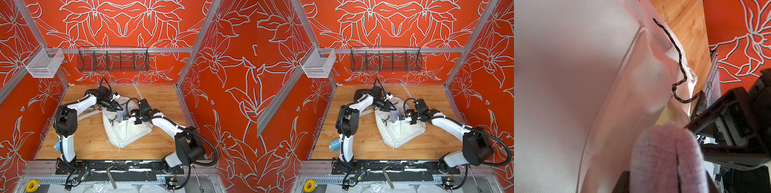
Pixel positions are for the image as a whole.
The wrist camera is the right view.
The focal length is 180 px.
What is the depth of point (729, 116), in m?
0.196
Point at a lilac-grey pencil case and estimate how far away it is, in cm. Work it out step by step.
Position in the image: (661, 145)
Opposite edges: (629, 182), (708, 184)
Apparent size = √((708 − 629)² + (184 − 182)²) = 79 px
Physical size ≈ 3.3 cm
Depth = focal length × physical size / apparent size = 180 × 3.3 / 79 = 7.5 cm
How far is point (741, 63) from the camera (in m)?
0.711
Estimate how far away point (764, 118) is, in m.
0.179
